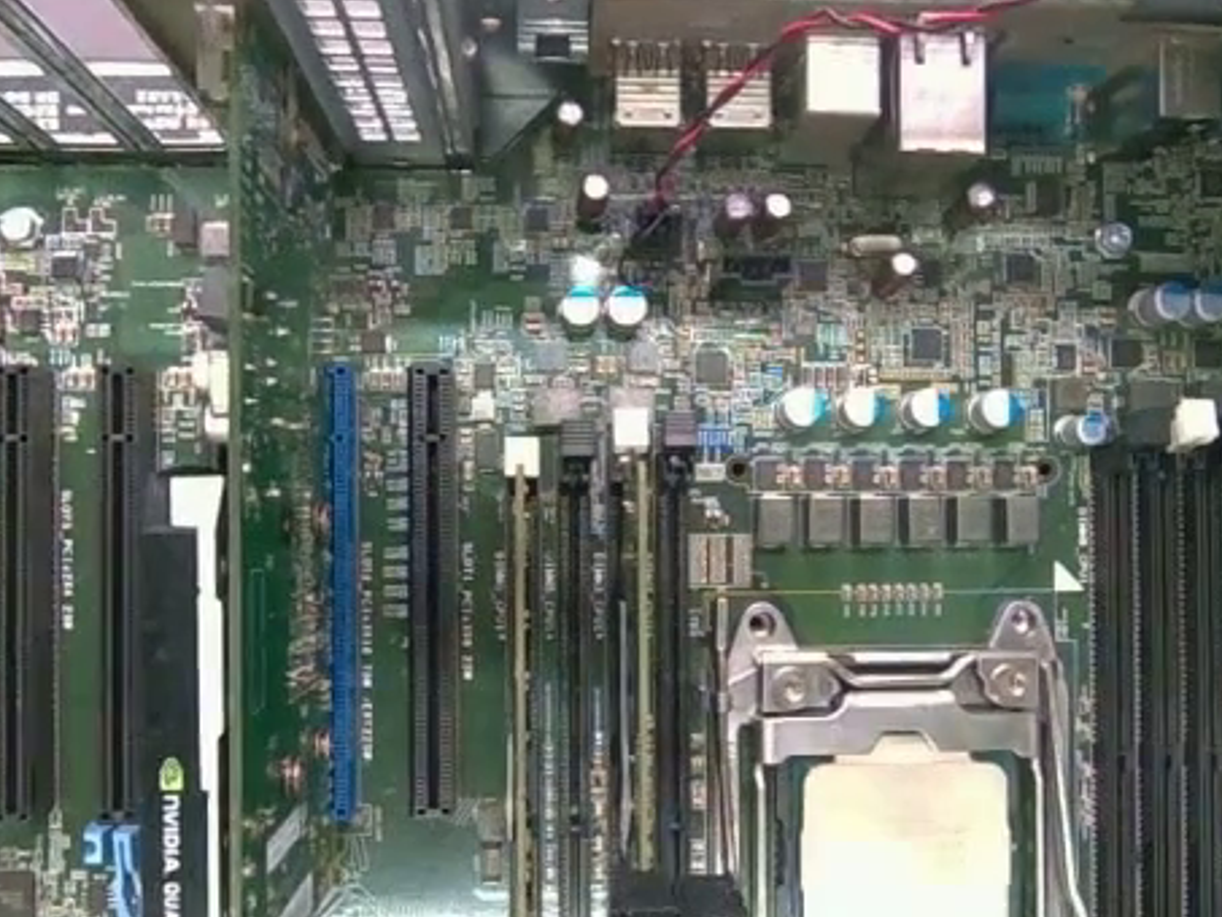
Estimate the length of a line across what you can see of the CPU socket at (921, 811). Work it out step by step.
Actual size ≈ 7.2 cm
Endpoints: (729, 811), (1072, 811)
Size in the image = 1072 - 729 = 343 px
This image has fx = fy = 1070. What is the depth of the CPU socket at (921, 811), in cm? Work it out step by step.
Distance from the camera = focal length · actual size / size in the image = 1070 · 7.2 / 343 = 22.5 cm
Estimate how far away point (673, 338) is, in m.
0.224
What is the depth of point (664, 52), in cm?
20.5
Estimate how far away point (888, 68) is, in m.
0.199
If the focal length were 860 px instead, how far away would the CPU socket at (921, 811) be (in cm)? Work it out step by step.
Distance from the camera = focal length · actual size / size in the image = 860 · 7.2 / 343 = 18.1 cm
